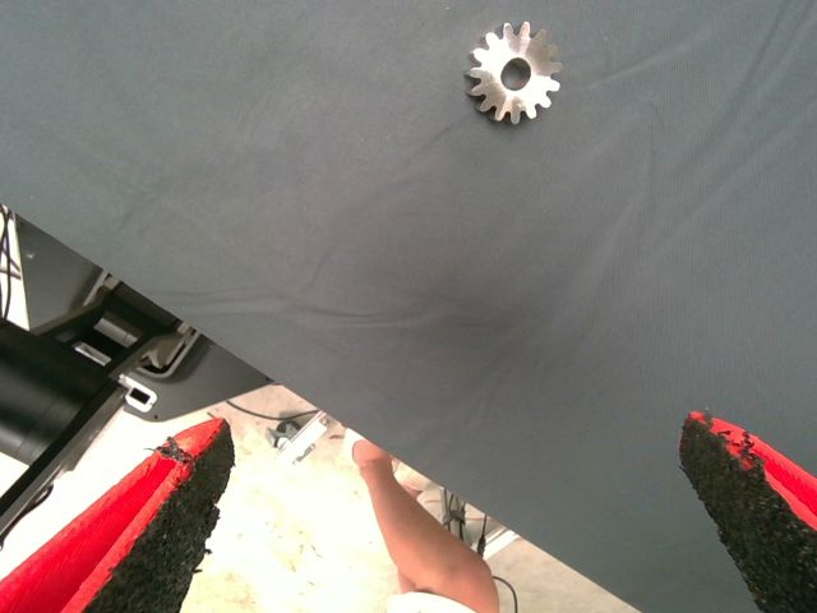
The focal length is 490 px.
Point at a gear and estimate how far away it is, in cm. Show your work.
Pixel: (524, 54)
Edges: (511, 25), (518, 123)
Size in pixels = sqrt((518 - 511)^2 + (123 - 25)^2) = 98 px
Physical size: about 5.0 cm
Distance = focal length * physical size / size in pixels = 490 * 5.0 / 98 = 25.0 cm
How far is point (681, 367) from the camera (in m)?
0.367
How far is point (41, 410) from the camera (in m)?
0.501
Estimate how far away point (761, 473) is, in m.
0.076
